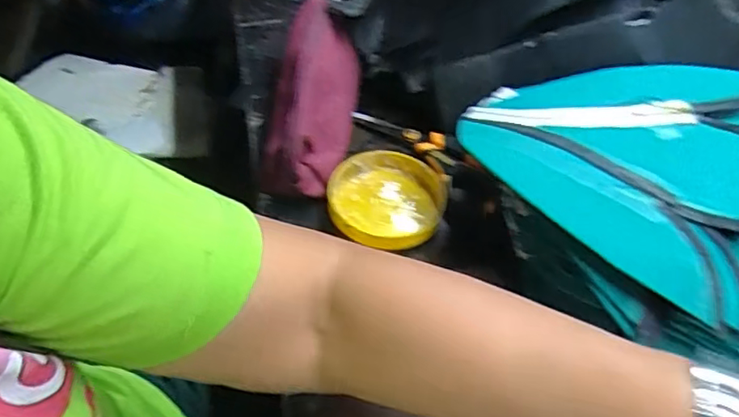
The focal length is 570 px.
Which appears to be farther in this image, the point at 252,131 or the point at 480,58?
the point at 252,131

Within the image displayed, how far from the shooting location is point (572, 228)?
0.35 m

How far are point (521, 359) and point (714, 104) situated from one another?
0.26 metres

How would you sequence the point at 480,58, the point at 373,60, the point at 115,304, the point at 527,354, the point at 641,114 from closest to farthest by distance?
the point at 115,304 < the point at 527,354 < the point at 641,114 < the point at 480,58 < the point at 373,60

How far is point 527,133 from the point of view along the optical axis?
0.41 m

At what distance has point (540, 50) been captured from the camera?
47.4 centimetres

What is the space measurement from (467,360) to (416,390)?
31mm

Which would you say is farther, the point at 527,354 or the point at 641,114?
the point at 641,114

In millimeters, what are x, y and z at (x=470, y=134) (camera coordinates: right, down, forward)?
(75, -54, 422)

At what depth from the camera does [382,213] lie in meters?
0.48

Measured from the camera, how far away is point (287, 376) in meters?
0.30

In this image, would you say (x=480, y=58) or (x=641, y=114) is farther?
(x=480, y=58)

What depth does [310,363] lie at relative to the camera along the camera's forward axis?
299mm

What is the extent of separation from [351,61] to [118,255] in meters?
0.36

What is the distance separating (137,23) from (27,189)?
957 millimetres

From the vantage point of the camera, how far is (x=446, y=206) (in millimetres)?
494

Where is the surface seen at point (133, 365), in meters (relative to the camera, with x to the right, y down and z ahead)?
(-0.109, 0.072, 0.268)

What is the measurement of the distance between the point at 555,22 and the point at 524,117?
9.7 centimetres

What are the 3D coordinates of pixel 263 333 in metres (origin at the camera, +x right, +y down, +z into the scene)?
(-0.051, 0.061, 0.282)

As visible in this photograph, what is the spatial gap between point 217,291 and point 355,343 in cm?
7.8

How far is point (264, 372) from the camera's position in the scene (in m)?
0.30

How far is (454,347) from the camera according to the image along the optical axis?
275 millimetres

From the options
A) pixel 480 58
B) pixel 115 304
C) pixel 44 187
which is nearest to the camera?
pixel 44 187
